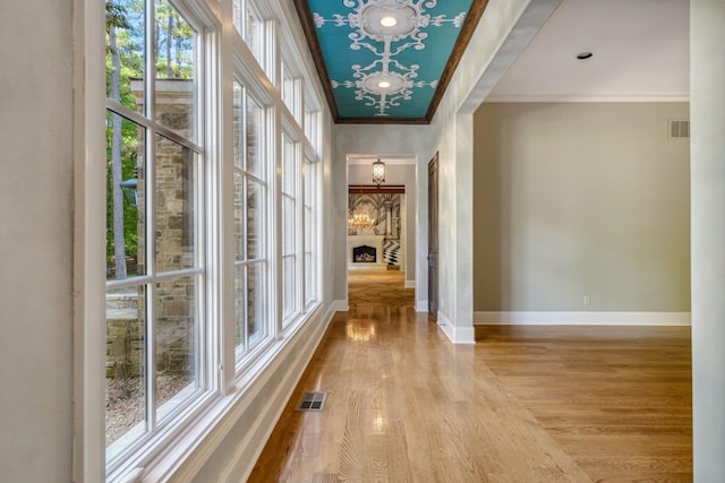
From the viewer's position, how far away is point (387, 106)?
17.7 ft

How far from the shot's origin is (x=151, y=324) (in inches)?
47.9

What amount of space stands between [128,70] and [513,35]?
7.65 ft

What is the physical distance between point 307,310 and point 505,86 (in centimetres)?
367

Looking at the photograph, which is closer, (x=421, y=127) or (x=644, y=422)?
(x=644, y=422)

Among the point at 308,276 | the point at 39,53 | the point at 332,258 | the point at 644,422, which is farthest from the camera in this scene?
the point at 332,258

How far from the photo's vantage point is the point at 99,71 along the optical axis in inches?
33.1

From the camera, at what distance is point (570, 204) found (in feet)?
16.5

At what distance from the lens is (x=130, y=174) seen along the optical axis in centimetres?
113

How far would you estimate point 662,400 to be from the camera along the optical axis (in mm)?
2674

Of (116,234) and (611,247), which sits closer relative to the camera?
(116,234)

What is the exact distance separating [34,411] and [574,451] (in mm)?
2349

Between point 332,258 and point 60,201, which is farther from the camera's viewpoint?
point 332,258

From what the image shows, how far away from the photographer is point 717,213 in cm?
112

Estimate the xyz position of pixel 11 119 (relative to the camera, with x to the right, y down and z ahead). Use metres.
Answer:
(-0.60, -0.21, 0.64)

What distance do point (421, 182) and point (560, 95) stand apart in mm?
2208

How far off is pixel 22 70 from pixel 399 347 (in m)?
3.75

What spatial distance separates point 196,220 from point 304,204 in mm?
2167

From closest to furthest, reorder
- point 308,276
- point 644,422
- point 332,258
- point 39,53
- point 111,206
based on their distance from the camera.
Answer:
point 39,53
point 111,206
point 644,422
point 308,276
point 332,258

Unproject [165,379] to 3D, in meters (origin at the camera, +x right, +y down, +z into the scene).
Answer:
(-0.70, 0.49, 1.35)

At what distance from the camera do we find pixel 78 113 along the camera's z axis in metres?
0.78

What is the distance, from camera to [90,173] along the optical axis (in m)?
0.81

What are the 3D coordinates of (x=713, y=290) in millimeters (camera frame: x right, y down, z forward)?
(1064, 148, 1147)
